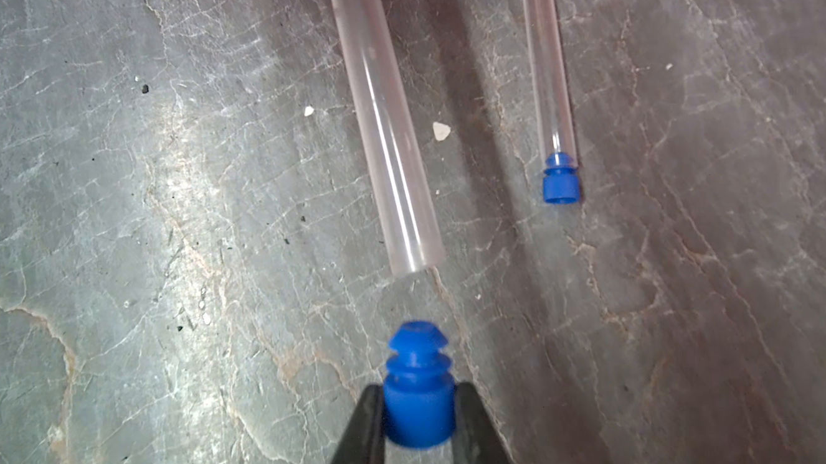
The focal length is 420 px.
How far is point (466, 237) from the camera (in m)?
0.192
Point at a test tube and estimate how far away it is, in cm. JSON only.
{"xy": [554, 118], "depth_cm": 19.4}
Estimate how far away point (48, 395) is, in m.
0.170
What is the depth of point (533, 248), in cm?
19.2
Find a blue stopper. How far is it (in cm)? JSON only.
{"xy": [417, 388], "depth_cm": 8.5}
